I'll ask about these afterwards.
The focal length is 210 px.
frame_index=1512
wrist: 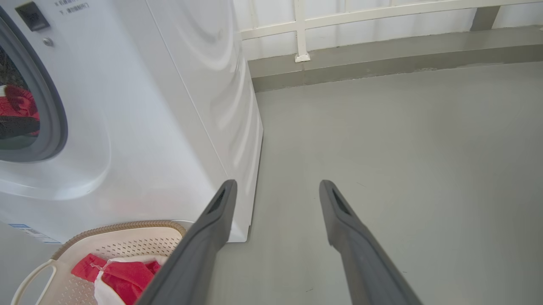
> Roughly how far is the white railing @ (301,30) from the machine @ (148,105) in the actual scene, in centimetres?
about 88.0 cm
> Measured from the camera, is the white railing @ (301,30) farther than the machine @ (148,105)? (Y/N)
Y
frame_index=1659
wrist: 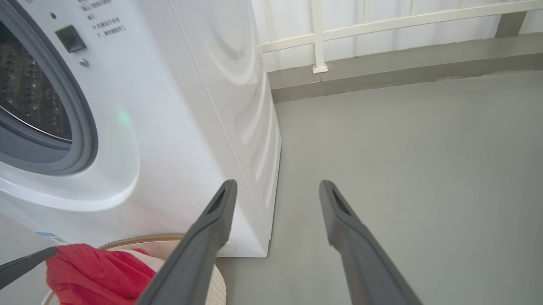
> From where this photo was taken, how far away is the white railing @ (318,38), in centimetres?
about 90.2 cm
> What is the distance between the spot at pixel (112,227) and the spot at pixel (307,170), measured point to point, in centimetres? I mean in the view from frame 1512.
about 46.5 cm
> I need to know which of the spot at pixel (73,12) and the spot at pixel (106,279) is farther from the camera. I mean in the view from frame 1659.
the spot at pixel (106,279)
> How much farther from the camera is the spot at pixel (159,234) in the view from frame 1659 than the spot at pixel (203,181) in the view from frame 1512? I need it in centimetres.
9.6 cm
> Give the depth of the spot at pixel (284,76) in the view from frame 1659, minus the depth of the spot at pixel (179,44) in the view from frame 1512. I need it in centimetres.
79.9 cm
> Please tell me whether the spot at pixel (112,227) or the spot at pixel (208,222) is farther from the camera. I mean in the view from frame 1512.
the spot at pixel (112,227)
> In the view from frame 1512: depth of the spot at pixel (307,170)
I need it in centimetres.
about 58.7 cm
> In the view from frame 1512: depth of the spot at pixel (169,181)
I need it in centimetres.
about 31.2 cm
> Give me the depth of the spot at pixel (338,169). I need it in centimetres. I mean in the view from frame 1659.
about 60.1 cm
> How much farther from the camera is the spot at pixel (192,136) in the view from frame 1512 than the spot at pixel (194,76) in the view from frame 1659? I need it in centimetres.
4.1 cm
